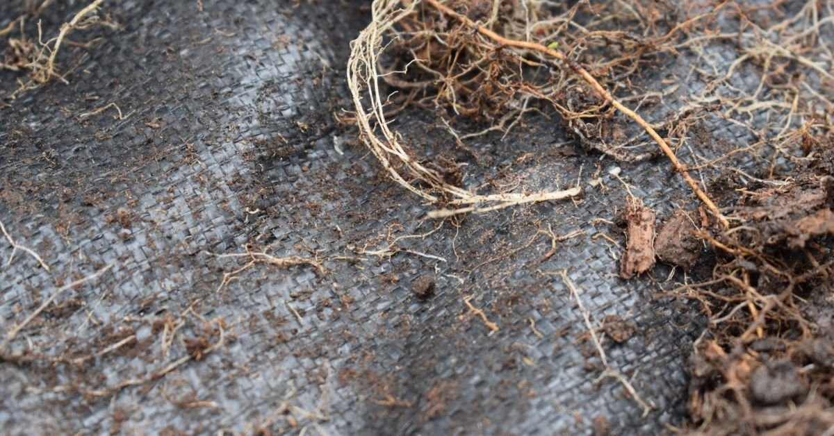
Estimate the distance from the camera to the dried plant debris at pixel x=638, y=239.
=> Somewhere near 0.246 metres.
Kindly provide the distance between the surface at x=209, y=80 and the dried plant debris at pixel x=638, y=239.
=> 0.112 metres or so.
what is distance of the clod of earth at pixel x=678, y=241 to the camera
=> Close to 0.245 metres.
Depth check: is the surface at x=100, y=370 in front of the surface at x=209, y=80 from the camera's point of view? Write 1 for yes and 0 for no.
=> 1
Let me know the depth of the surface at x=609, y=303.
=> Estimated at 0.239 metres.
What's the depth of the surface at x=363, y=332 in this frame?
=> 0.243 metres, roughly.
